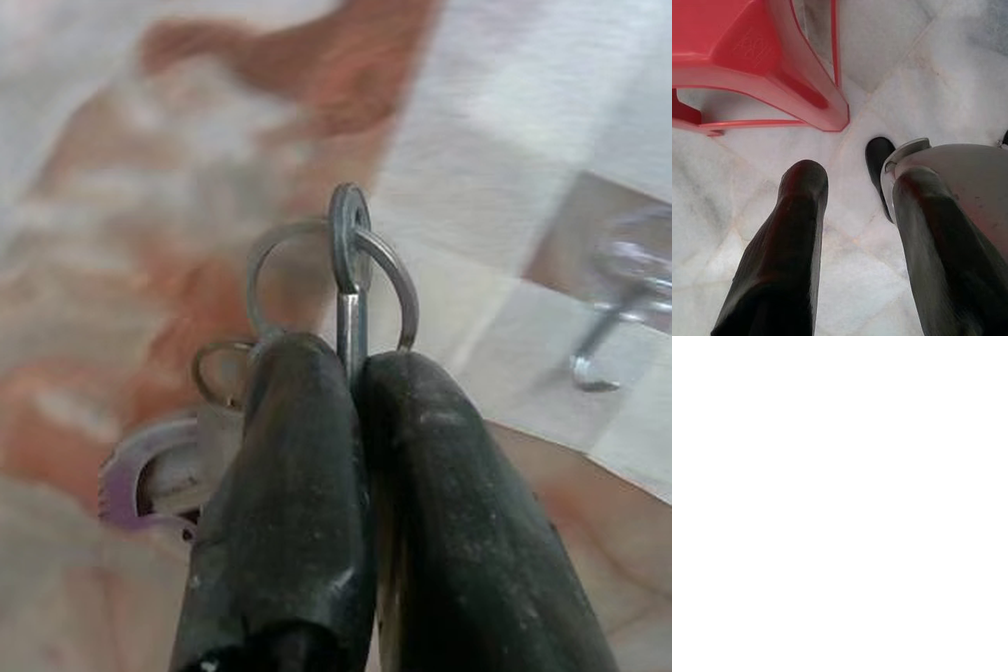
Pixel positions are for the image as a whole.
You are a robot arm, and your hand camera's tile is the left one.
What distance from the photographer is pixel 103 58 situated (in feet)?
0.377

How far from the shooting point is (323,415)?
7.2 cm

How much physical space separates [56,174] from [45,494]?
97 mm

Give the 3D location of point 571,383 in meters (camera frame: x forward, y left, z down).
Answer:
(0.145, -0.053, 0.011)

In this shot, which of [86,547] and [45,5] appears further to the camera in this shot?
[86,547]

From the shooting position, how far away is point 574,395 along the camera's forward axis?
0.480ft

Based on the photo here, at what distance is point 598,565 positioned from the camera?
0.174 metres

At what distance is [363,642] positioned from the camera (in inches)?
2.28

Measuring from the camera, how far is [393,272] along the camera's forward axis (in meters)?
0.126

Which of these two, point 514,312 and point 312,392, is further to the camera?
point 514,312

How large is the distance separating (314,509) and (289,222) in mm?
81

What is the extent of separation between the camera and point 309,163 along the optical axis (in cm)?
12.3

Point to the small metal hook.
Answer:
[623,303]

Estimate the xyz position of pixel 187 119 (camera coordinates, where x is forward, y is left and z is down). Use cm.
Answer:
(12.0, 2.9, -4.2)

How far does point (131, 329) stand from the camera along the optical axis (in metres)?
0.145

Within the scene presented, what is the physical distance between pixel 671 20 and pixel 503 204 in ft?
0.130

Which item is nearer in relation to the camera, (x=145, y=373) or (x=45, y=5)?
(x=45, y=5)

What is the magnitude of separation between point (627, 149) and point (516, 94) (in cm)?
2.4
